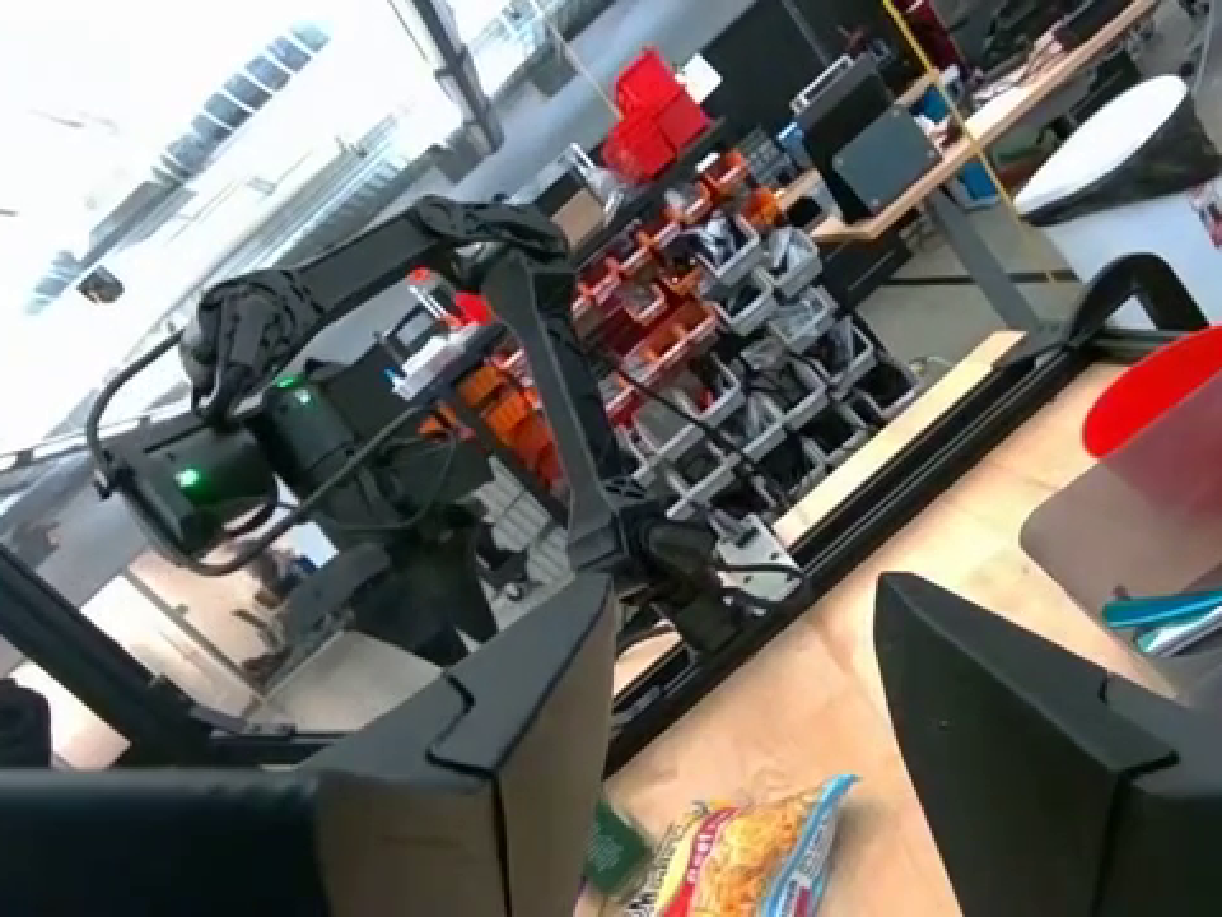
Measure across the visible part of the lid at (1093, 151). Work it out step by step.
Real size ≈ 46.7 cm
Edge pixels: (1021, 212), (1179, 80)
Size in the image = sqrt((1179 - 1021)^2 + (212 - 80)^2) = 206 px
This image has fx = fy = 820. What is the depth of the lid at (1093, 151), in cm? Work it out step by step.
Distance = focal length * real size / size in the image = 820 * 46.7 / 206 = 185.9 cm
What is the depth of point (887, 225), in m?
2.13
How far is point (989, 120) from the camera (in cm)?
212.5
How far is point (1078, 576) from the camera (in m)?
0.40
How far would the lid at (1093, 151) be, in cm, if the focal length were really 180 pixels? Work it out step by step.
Distance = focal length * real size / size in the image = 180 * 46.7 / 206 = 40.8 cm
